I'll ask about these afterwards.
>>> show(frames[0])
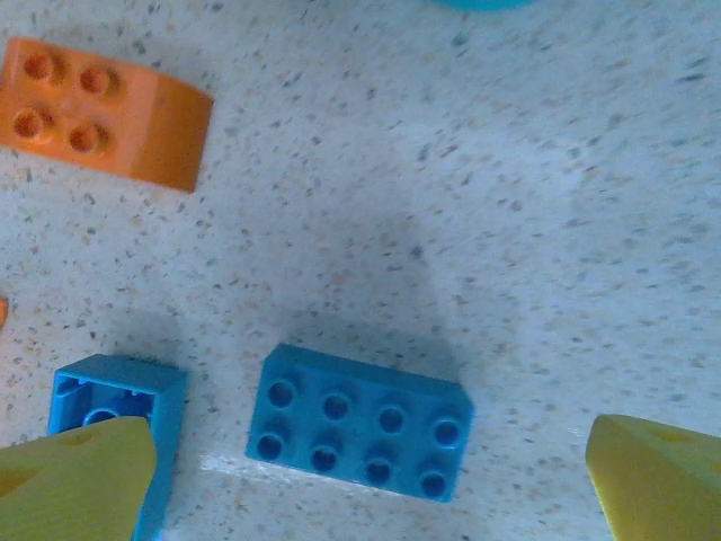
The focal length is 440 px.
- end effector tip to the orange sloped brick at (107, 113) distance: 11 centimeters
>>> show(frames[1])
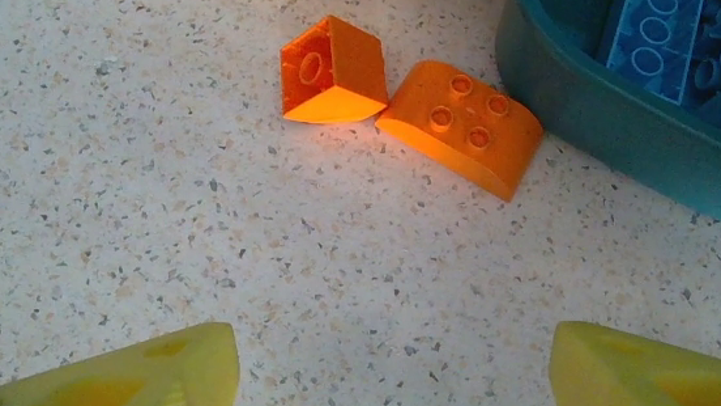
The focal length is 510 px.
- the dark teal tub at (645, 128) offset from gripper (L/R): Right by 8 centimeters
